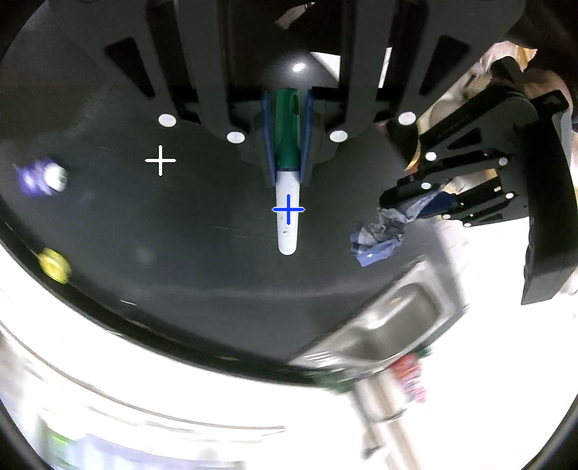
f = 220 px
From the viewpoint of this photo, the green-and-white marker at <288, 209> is 0.127 m away.
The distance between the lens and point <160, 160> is 0.210 m.
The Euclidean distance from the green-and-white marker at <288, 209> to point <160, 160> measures 0.181 m.
